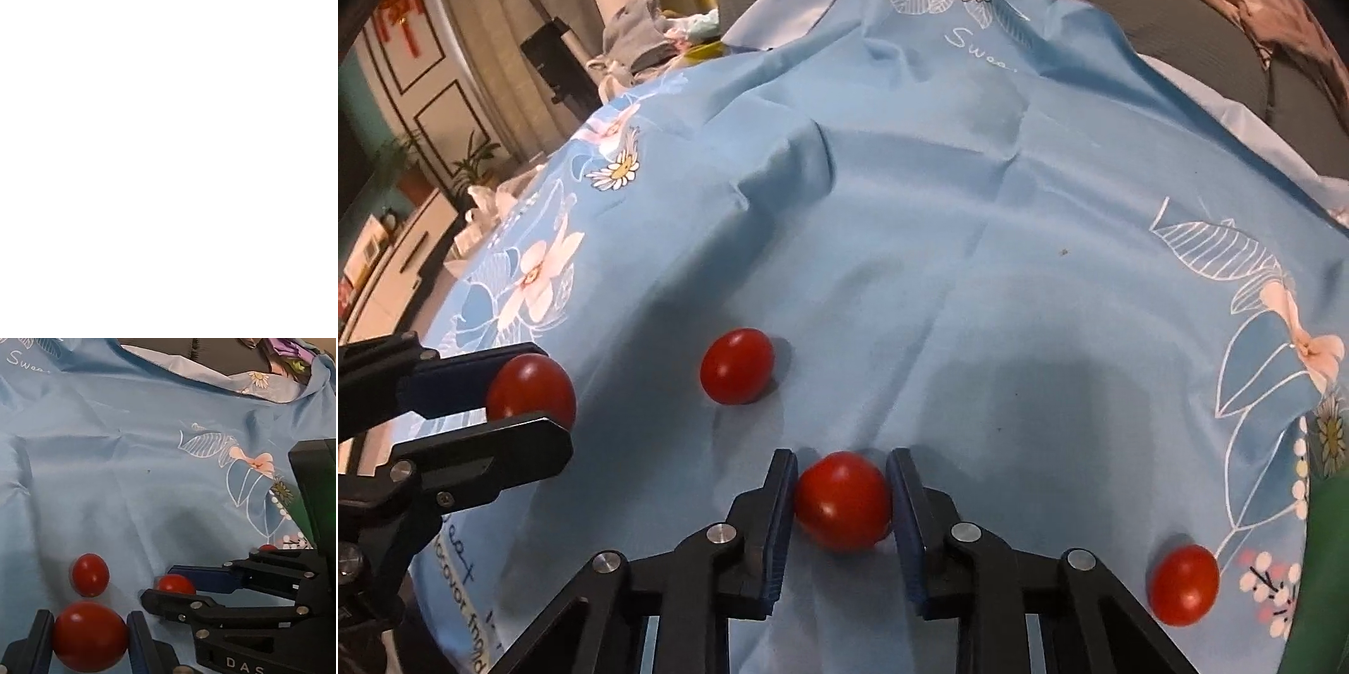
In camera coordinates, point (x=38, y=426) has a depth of 25 centimetres.
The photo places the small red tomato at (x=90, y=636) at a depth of 9 centimetres.
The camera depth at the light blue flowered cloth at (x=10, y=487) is 17 centimetres.
